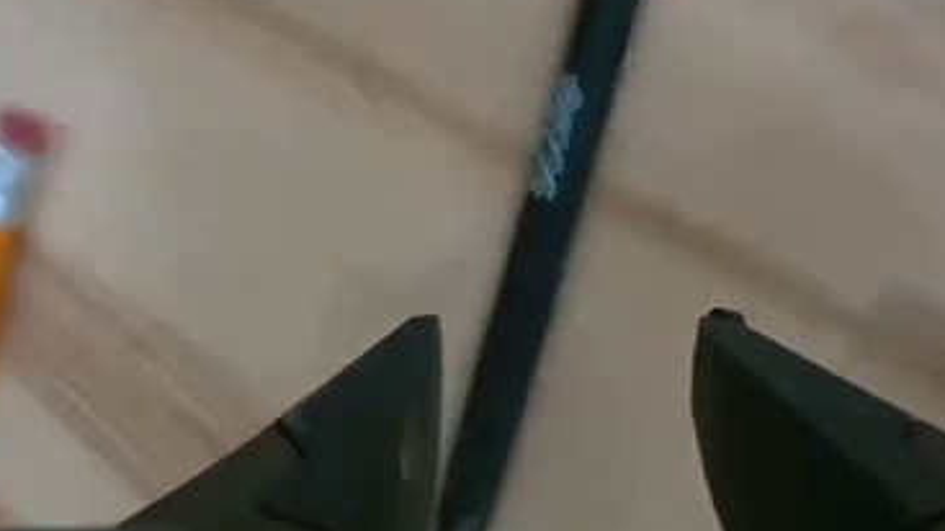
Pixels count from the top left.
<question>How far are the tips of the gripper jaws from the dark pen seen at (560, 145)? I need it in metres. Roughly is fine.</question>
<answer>The gap is 0.04 metres.</answer>
